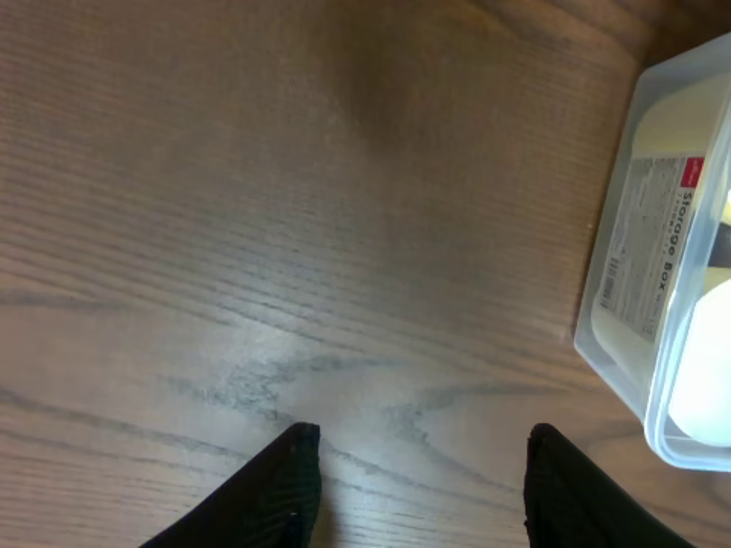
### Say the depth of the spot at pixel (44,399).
27.4cm

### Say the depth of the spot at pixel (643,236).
21.1cm

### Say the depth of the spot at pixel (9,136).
24.4cm

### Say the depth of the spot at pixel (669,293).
18.1cm

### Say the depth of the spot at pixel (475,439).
29.5cm

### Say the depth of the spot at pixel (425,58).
24.5cm

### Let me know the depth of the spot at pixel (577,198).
26.5cm

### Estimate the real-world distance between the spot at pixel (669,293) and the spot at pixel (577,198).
9.8cm

